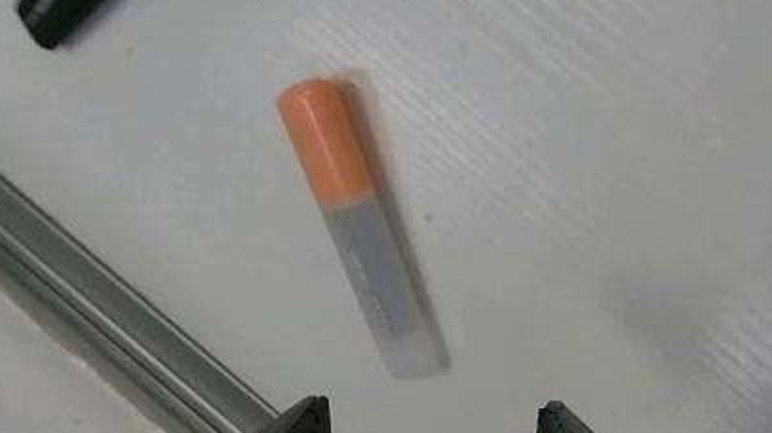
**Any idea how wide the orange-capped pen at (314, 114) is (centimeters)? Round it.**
Around 2 centimeters.

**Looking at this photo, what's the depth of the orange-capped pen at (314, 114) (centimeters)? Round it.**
Around 26 centimeters.

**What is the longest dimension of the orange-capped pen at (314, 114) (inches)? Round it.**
Around 5 inches.

